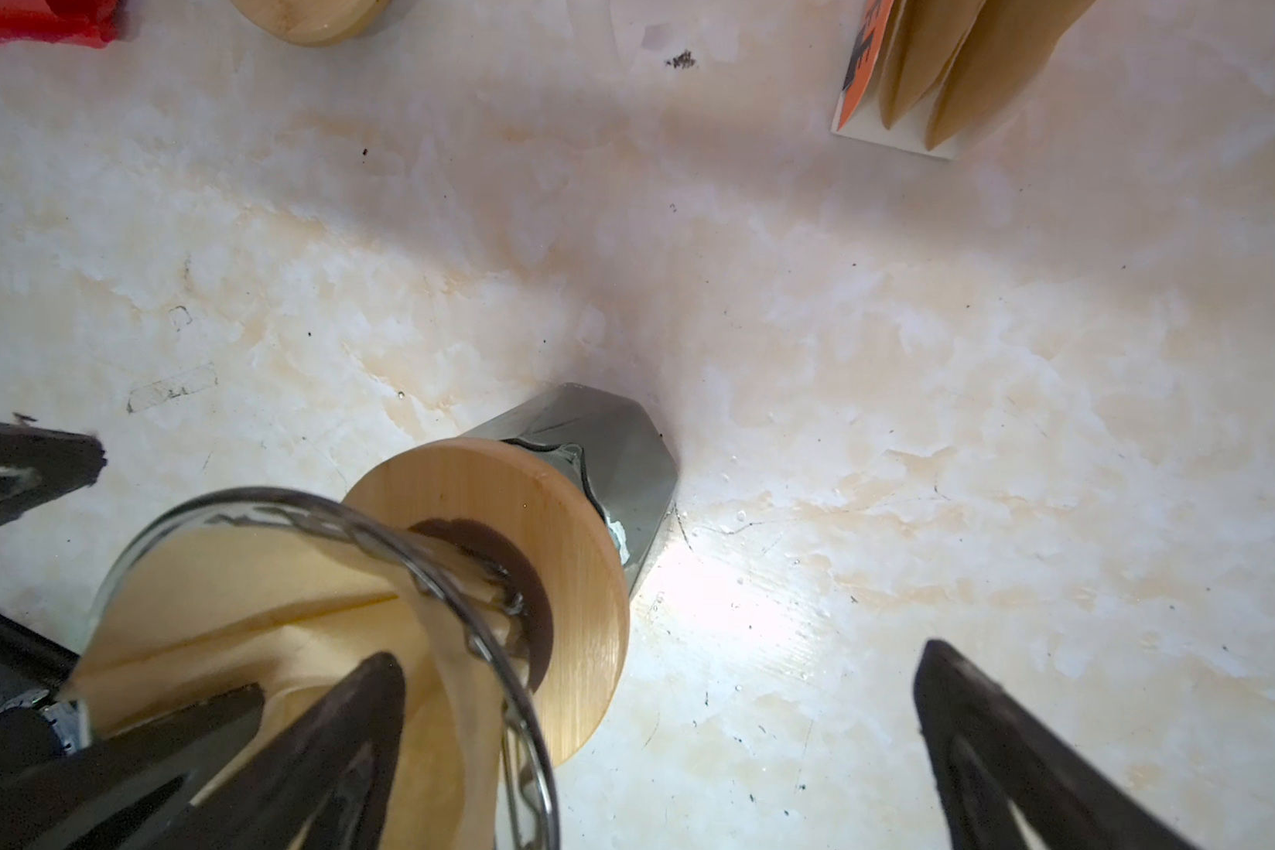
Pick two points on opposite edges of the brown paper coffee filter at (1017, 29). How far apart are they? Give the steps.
Physical size ≈ 2.6 cm
Endpoints: (985, 3), (1049, 55)
Apparent size = sqrt((1049 - 985)^2 + (55 - 3)^2) = 82 px
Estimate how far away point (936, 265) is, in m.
0.219
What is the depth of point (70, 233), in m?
0.304
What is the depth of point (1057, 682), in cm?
22.7
